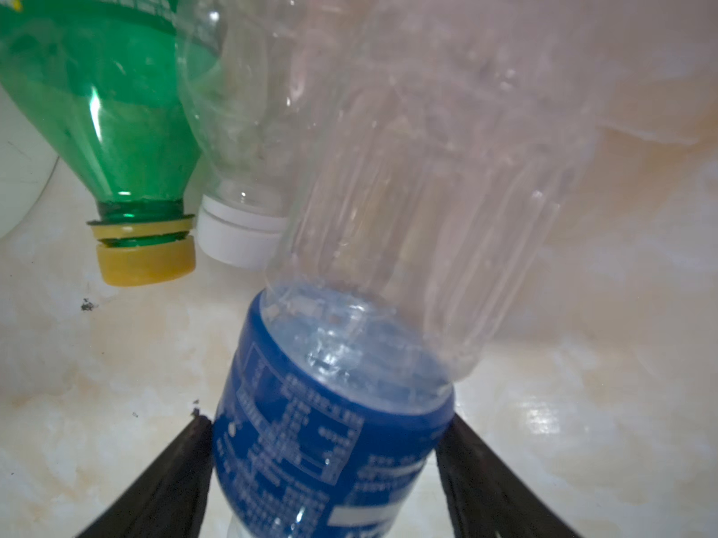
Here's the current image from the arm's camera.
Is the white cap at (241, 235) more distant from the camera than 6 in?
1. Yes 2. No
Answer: 2.
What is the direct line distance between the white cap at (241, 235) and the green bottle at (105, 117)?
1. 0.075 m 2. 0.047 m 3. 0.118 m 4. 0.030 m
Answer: 2.
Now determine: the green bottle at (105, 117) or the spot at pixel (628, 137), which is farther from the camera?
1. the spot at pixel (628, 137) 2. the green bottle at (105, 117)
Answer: 1.
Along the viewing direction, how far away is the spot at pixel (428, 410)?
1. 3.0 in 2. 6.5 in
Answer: 1.
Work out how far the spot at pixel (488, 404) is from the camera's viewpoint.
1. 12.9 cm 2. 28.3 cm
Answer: 1.
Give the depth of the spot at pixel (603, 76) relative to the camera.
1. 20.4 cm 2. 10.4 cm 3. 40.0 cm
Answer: 2.
